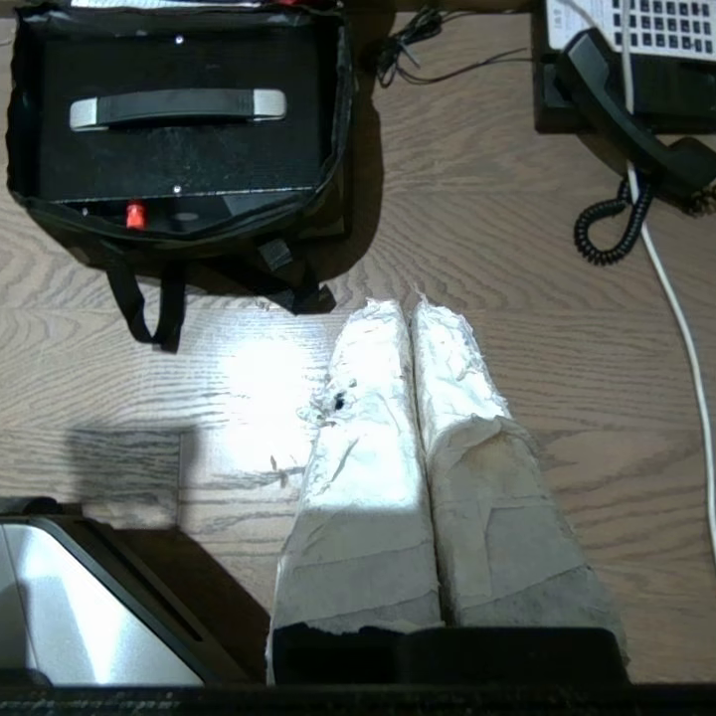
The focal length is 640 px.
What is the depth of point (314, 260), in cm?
72.3
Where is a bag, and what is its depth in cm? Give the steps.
Location: (165, 224)
Opposite edges: (8, 176), (347, 176)
Size in the image = 347 - 8 = 339 px
Actual size ≈ 30.6 cm
Distance from the camera = focal length × actual size / size in the image = 640 × 30.6 / 339 = 57.8 cm
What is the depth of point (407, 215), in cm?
73.1
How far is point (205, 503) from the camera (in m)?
0.68
